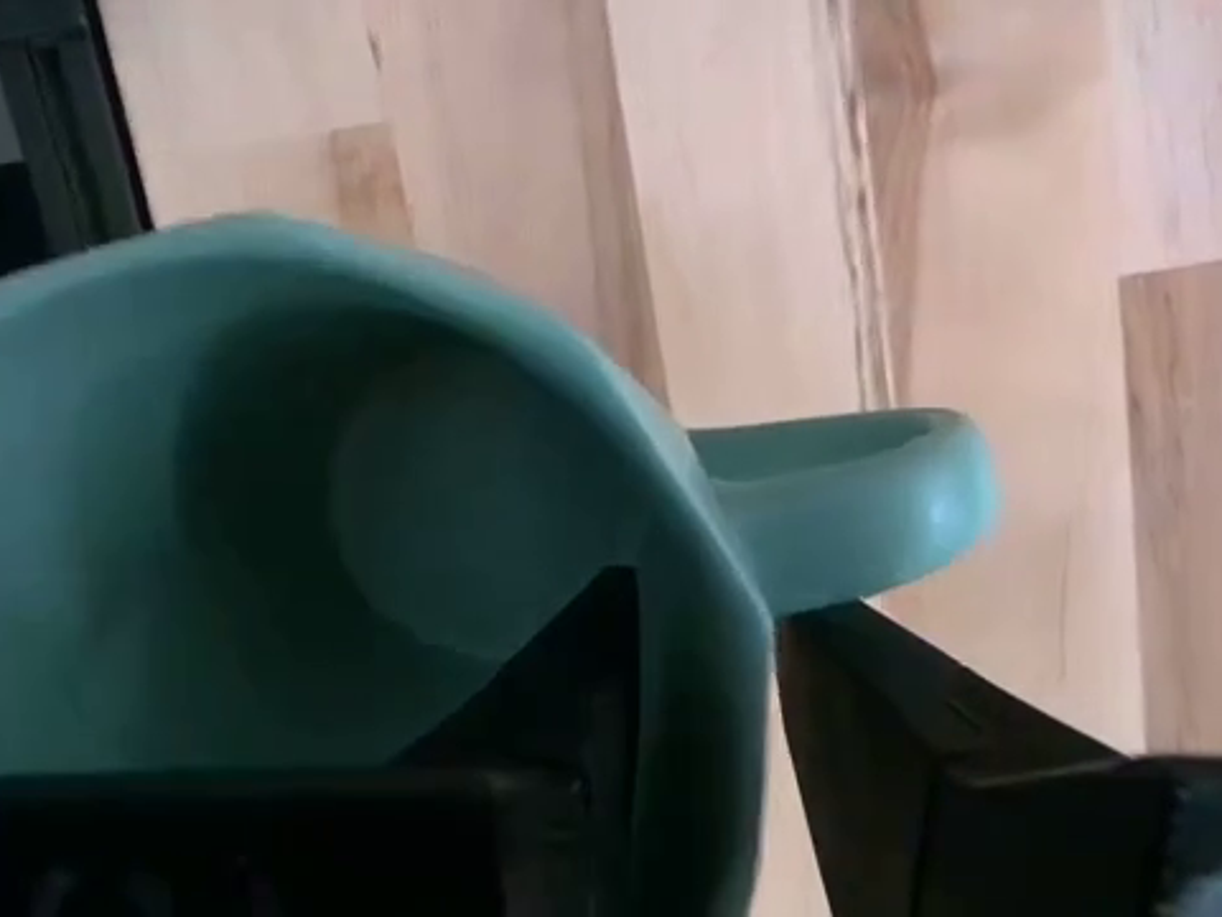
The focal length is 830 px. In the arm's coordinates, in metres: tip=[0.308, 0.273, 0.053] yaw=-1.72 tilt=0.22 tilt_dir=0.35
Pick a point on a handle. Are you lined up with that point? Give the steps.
Handle: at (859, 492)
Where the gripper would land: (715, 602)
Offset right in the image ~ 0.014 m
Offset up in the image ~ 0.019 m
Image right, in the arm's axes = (cos(yaw), sin(yaw)) = (cos(-1.72), sin(-1.72)) = (-0.149, -0.989)
Image up, in the arm's axes = (-sin(yaw), cos(yaw)) = (0.989, -0.149)
Move = offset right * image right + offset up * image up = 0.014 * (-0.149, -0.989) + 0.019 * (0.989, -0.149) = (0.017, -0.017) m
Target = tip + move = (0.308, 0.273) + (0.017, -0.017) = (0.325, 0.256) m
Distance to move = sqrt(0.017**2 + (-0.017)**2) = 0.024 m
Lined up (within 0.02 m)? 0.024 >= 0.02, so no
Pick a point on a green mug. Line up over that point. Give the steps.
Green mug: at (243, 472)
Where the gripper would land: (715, 602)
Offset right in the image ~ -0.075 m
Offset up in the image ~ 0.012 m
Image right, in the arm's axes = (cos(yaw), sin(yaw)) = (cos(-1.72), sin(-1.72)) = (-0.149, -0.989)
Image up, in the arm's axes = (-sin(yaw), cos(yaw)) = (0.989, -0.149)
Move = offset right * image right + offset up * image up = -0.075 * (-0.149, -0.989) + 0.012 * (0.989, -0.149) = (0.023, 0.072) m
Target = tip + move = (0.308, 0.273) + (0.023, 0.072) = (0.331, 0.345) m
Distance to move = sqrt(0.023**2 + 0.072**2) = 0.076 m
Lined up before the move (within 0.02 m)? 0.076 >= 0.02, so no
